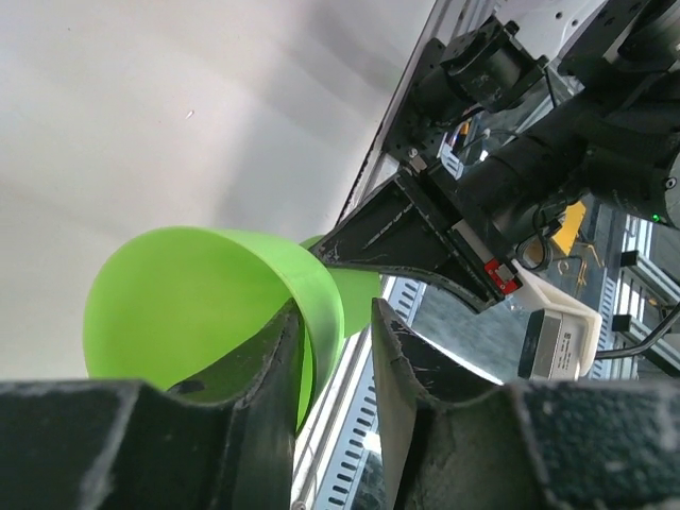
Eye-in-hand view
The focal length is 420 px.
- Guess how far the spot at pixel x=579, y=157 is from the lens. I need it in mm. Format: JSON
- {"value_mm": 239}
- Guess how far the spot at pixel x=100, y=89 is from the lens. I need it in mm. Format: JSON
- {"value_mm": 351}
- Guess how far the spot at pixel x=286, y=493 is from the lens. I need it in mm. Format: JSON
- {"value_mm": 93}
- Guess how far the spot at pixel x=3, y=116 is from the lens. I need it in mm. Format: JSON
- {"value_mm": 314}
